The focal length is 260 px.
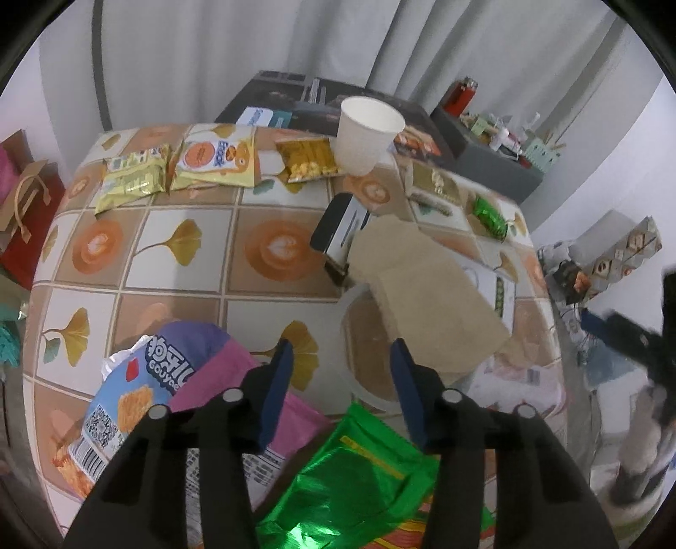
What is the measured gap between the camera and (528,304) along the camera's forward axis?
0.968ft

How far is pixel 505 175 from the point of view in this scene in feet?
2.77

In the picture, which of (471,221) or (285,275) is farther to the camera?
(471,221)

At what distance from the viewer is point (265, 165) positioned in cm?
27.3

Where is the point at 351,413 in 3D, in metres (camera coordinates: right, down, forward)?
(0.009, 0.076, 0.142)

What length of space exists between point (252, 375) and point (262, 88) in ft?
2.18

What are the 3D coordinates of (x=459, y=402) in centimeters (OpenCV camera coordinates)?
(3.9, 3.7, 7.0)

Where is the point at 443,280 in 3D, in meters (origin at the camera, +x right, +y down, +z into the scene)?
(0.078, -0.003, 0.181)

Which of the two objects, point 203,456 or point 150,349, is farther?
point 150,349

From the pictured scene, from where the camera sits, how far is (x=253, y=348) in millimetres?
183

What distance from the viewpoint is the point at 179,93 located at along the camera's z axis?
1.934ft

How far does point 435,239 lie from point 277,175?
0.20m

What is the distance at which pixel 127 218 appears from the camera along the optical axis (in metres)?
0.20

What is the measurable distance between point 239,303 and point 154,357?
83mm

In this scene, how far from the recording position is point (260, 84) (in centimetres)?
49.4

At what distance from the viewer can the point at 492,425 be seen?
60mm

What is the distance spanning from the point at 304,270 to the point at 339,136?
0.17 metres

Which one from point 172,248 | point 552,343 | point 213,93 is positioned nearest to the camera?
point 172,248

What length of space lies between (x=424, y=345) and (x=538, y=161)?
1252 millimetres

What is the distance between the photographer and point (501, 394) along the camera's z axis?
14.9cm

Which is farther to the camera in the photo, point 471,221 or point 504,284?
point 471,221

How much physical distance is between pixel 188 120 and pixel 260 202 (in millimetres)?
827

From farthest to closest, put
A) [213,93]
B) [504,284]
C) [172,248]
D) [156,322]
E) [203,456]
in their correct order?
[213,93] > [504,284] > [172,248] > [156,322] > [203,456]
